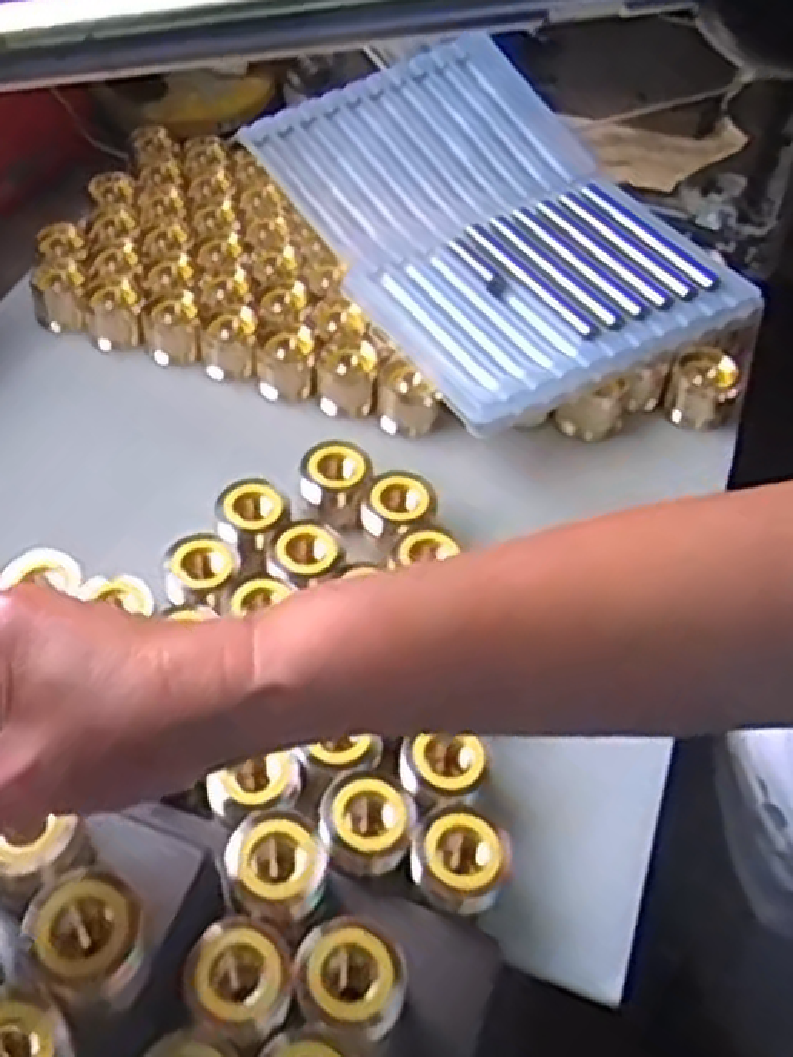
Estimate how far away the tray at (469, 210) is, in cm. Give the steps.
Edge pixels: (242, 135), (760, 307)
Physical span ~ 38.0 cm
Span in pixels = sqrt((760 - 242)**2 + (307 - 135)**2) = 546 px
Focal length ~ 1120 px
Depth = focal length * physical span / span in pixels = 1120 * 38.0 / 546 = 77.9 cm
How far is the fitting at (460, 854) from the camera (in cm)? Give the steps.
Edge pixels: (460, 806), (460, 916)
Physical span ~ 4.7 cm
Span in pixels = 916 - 806 = 110 px
Depth = focal length * physical span / span in pixels = 1120 * 4.7 / 110 = 47.9 cm
